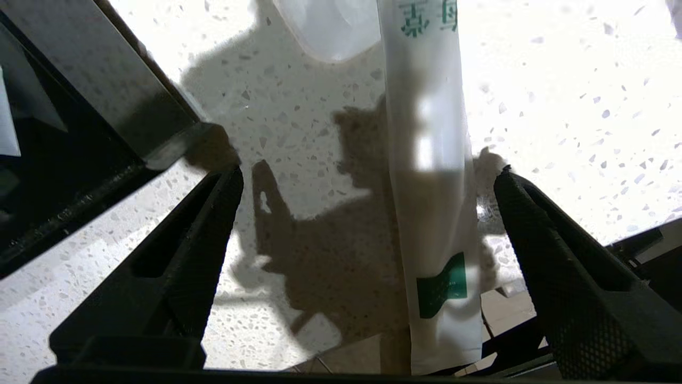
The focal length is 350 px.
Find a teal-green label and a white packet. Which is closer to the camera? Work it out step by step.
Teal-green label: at (444, 287), depth ≈ 16.3 cm
White packet: at (432, 167), depth ≈ 12.9 cm
Compare the depths: 12.9 < 16.3
Answer: white packet
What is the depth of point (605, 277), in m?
0.08
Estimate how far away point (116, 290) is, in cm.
7.2
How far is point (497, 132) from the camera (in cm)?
13.7
